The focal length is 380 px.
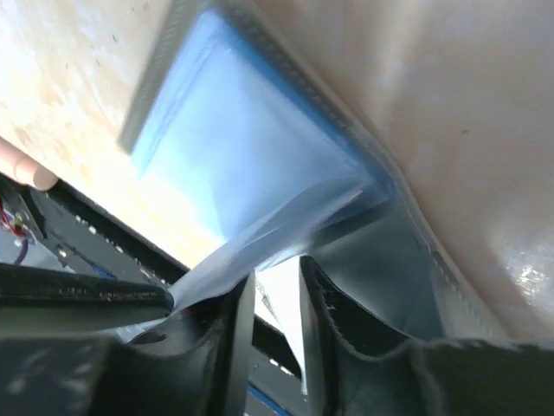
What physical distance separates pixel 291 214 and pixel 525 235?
7.1 centimetres

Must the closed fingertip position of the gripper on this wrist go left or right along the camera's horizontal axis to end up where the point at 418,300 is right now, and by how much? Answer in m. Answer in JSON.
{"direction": "right", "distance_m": 0.047}

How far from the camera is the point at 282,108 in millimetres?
118

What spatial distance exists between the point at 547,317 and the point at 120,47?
179mm

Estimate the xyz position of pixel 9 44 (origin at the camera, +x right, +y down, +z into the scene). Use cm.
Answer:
(-15.1, -9.2, 21.4)

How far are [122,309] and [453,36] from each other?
0.101 meters

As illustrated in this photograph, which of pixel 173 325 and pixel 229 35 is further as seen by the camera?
pixel 229 35

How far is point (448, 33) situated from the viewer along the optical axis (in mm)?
81

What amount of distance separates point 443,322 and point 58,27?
20.4 cm

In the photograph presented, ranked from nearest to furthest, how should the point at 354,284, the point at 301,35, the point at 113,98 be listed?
the point at 301,35 → the point at 354,284 → the point at 113,98

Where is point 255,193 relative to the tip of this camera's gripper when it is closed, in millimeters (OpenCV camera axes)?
(-8, -27, 2)

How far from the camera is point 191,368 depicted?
66mm

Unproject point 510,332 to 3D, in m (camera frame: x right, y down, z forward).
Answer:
(0.073, 0.039, 0.115)

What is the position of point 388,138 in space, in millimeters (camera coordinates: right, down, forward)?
(31, -19, 104)

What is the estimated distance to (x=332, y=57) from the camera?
0.101m

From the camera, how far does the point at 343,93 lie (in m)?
0.105

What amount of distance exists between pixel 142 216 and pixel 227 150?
4.49 inches

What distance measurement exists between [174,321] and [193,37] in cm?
9.3

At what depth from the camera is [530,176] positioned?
3.41 inches

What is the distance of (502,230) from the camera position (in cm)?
9.8

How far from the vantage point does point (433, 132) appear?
0.095 meters

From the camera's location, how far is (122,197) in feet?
0.780

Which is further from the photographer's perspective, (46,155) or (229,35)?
(46,155)

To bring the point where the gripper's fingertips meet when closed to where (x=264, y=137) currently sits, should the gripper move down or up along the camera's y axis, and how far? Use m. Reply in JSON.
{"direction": "up", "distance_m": 0.046}

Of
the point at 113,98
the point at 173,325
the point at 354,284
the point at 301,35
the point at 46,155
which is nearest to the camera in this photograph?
the point at 173,325

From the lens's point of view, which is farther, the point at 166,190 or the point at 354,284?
the point at 166,190

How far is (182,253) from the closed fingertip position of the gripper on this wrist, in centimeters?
10.0
